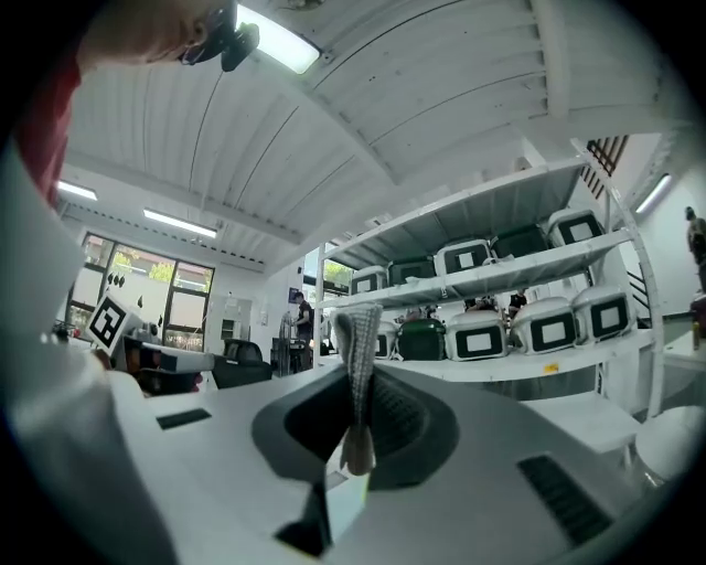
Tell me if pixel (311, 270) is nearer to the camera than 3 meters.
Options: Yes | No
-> No
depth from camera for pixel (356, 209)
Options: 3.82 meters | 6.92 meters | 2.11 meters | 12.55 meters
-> 2.11 meters
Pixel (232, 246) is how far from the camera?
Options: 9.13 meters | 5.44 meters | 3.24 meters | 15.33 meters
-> 3.24 meters
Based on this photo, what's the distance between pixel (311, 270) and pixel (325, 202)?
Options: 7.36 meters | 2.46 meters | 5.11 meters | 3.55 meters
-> 3.55 meters
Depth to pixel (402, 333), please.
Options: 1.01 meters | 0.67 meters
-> 1.01 meters
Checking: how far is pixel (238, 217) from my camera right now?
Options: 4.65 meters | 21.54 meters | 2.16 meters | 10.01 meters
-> 2.16 meters
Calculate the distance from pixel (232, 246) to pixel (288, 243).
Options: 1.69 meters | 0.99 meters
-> 1.69 meters
